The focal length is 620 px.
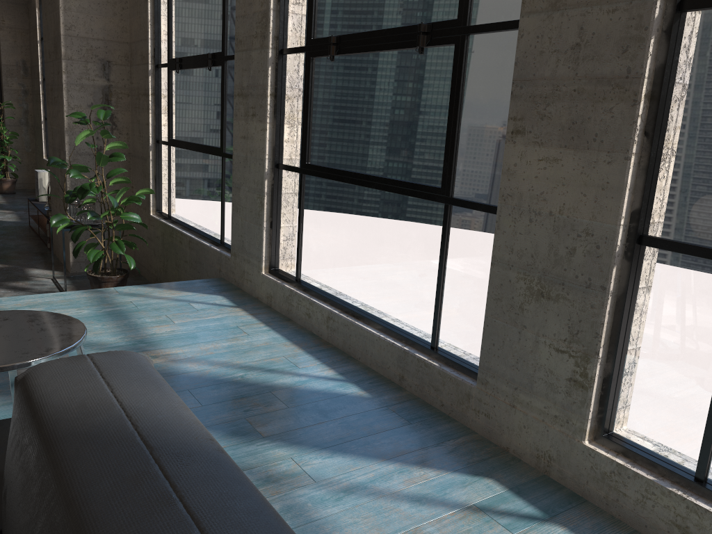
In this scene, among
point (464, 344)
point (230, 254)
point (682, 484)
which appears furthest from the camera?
point (230, 254)

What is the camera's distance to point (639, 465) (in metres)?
1.79

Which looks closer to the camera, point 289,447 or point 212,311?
point 289,447

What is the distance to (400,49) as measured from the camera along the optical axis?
2561mm

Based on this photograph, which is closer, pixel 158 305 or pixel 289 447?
pixel 289 447

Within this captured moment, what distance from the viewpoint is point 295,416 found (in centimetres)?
231

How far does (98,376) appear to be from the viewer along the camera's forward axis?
91cm

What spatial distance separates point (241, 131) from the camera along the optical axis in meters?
3.76

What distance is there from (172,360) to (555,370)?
5.42 feet

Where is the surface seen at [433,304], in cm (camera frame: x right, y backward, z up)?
(32, -253, -16)

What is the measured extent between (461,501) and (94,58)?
16.9 ft

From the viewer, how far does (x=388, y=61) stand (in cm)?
265

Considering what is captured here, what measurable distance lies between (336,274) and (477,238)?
101cm

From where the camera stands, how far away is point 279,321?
3361 millimetres

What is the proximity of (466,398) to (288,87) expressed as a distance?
199cm

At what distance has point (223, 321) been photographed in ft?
10.8

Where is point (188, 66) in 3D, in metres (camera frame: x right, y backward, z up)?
(-1.25, -4.59, 1.49)

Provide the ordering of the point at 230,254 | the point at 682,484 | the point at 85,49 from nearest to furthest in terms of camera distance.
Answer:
1. the point at 682,484
2. the point at 230,254
3. the point at 85,49

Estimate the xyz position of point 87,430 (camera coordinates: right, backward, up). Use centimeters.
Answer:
(-33, -77, -20)

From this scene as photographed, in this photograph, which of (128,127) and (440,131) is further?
(128,127)

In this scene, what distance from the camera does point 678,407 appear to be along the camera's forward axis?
1.71 metres

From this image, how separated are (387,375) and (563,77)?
1.43 meters

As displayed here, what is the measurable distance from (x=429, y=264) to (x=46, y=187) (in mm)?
6392
